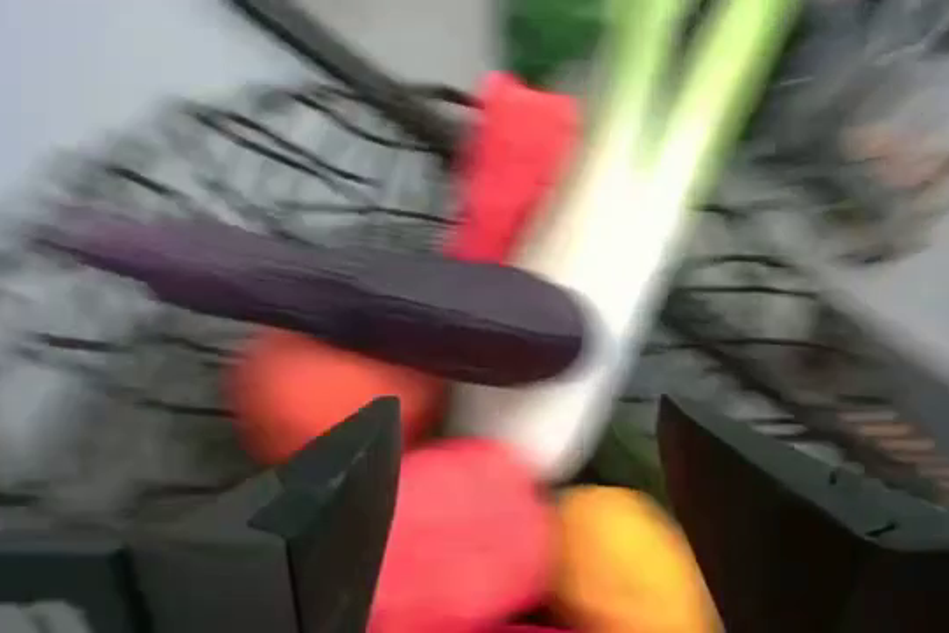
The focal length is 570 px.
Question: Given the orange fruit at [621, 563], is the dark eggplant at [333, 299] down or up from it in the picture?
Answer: up

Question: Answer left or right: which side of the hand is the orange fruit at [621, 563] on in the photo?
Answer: right

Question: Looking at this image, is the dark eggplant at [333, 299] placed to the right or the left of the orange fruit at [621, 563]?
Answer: left

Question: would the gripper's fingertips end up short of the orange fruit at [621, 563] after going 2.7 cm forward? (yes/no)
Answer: Yes

